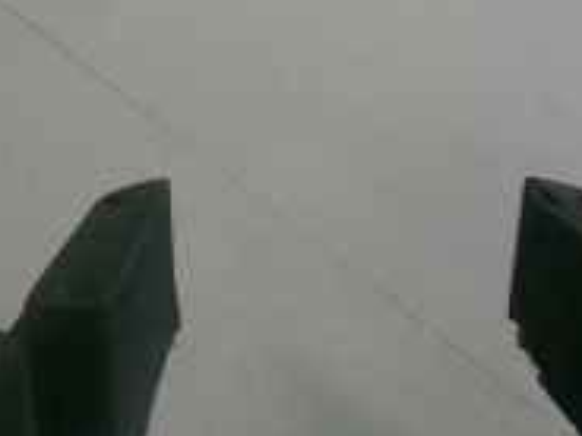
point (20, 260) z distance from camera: 18.1 cm
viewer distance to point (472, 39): 22.6 cm
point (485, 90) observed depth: 21.2 cm
